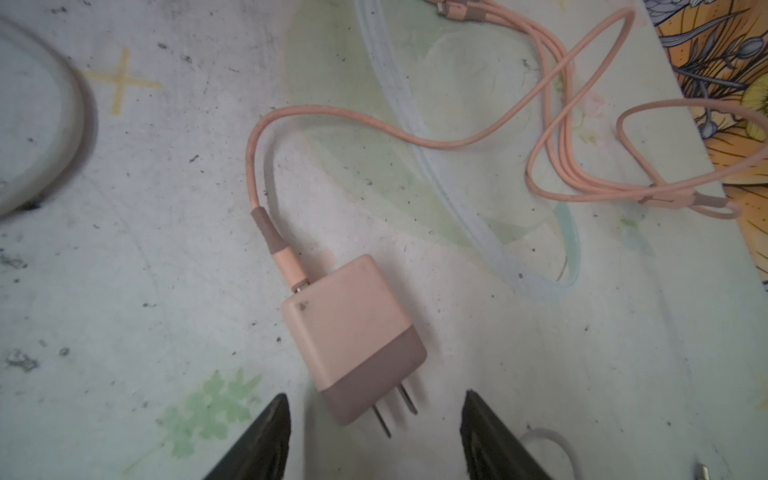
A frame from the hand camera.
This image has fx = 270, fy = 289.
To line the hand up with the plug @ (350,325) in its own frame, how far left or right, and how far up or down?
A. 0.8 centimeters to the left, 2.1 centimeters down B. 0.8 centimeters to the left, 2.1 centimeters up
B
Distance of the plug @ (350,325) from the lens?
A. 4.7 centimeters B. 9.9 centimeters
B
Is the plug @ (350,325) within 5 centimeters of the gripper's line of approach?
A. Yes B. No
A
